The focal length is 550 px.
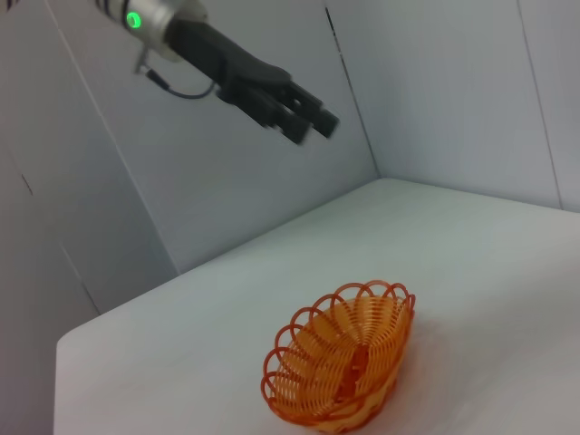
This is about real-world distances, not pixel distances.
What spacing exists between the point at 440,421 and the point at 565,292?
17.9cm

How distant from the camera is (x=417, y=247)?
67.5 cm

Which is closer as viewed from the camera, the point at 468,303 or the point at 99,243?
the point at 468,303

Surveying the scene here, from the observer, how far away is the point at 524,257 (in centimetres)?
56.4

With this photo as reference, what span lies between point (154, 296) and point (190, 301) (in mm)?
94

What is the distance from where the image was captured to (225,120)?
0.884 metres

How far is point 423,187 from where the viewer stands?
86.9 centimetres

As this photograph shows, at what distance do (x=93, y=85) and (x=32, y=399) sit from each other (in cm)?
75.2

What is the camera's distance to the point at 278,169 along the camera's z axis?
934 mm

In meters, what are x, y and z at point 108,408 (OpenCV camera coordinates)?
(-0.198, 0.201, 0.586)

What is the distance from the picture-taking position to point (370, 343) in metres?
0.504

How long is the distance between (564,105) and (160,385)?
51.3 cm

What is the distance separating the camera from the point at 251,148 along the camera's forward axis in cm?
90.9

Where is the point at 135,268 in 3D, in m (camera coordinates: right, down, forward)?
(-0.354, 0.110, 1.215)

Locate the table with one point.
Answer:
[299,258]

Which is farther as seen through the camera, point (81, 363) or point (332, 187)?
point (332, 187)

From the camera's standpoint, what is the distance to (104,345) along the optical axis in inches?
29.17

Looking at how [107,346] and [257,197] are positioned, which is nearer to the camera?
[107,346]
